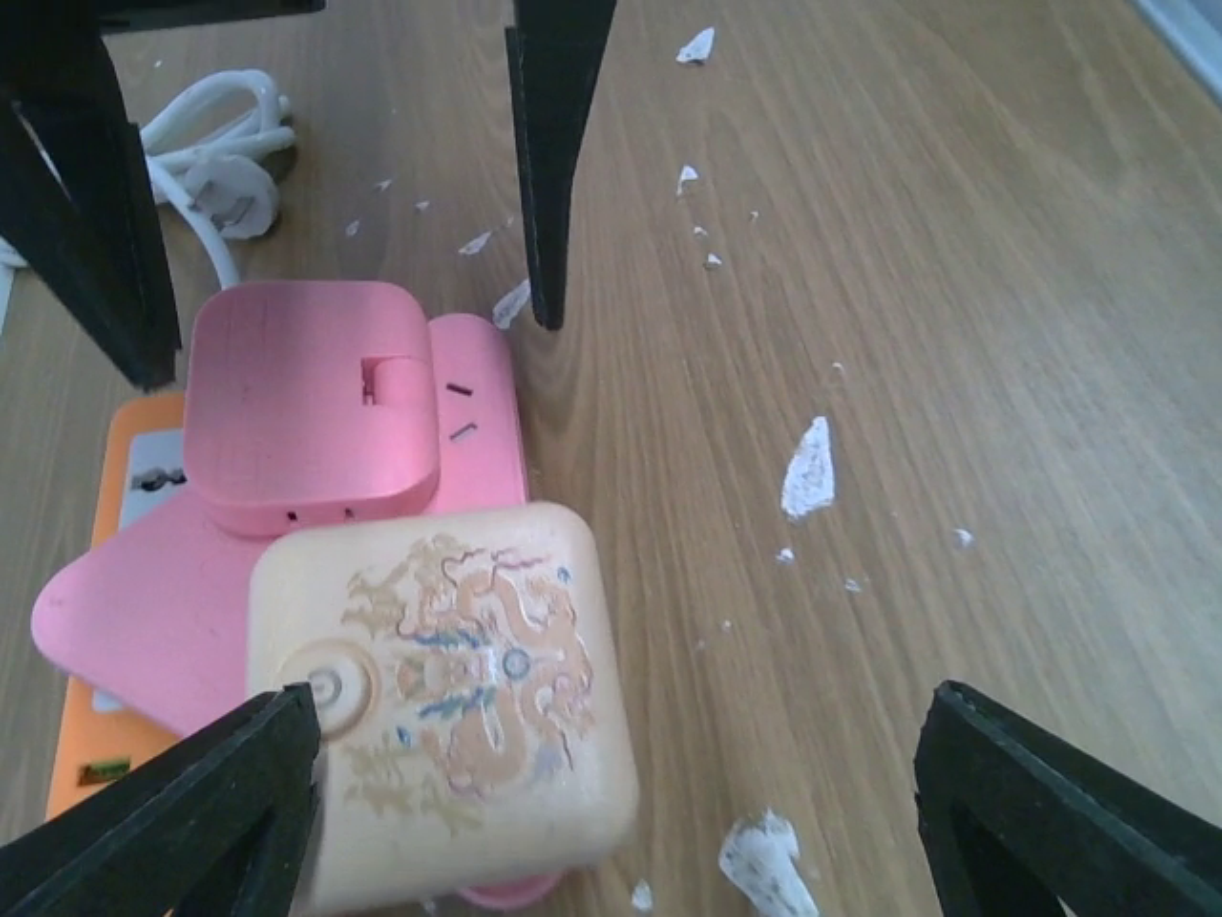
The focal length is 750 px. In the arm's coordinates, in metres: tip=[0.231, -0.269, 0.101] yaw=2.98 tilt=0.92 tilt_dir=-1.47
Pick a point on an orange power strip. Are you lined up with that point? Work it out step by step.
Orange power strip: at (107, 740)
Spot straight below the gripper: (744, 769)
Offset right in the image ≈ -0.149 m
Offset up in the image ≈ 0.009 m
Image right, in the arm's axes = (cos(yaw), sin(yaw)) = (cos(2.98), sin(2.98)) = (-0.987, 0.161)
Image up, in the arm's axes = (-sin(yaw), cos(yaw)) = (-0.161, -0.987)
Move = offset right × image right + offset up × image up = -0.149 × (-0.987, 0.161) + 0.009 × (-0.161, -0.987) = (0.146, -0.033) m
Target = tip + move = (0.231, -0.269) + (0.146, -0.033) = (0.377, -0.302) m
Length of the move = √(0.146² + (-0.033)²) = 0.150 m
Lined up (within 0.02 m)? 0.150 ≥ 0.02, so no
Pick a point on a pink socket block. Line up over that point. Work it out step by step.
Pink socket block: at (142, 616)
Spot straight below the gripper: (744, 769)
Offset right in the image ≈ -0.124 m
Offset up in the image ≈ 0.033 m
Image right, in the arm's axes = (cos(yaw), sin(yaw)) = (cos(2.98), sin(2.98)) = (-0.987, 0.161)
Image up, in the arm's axes = (-sin(yaw), cos(yaw)) = (-0.161, -0.987)
Move = offset right × image right + offset up × image up = -0.124 × (-0.987, 0.161) + 0.033 × (-0.161, -0.987) = (0.117, -0.053) m
Target = tip + move = (0.231, -0.269) + (0.117, -0.053) = (0.348, -0.322) m
Length of the move = √(0.117² + (-0.053)²) = 0.128 m
Lined up before moving (within 0.02 m)? 0.128 ≥ 0.02, so no
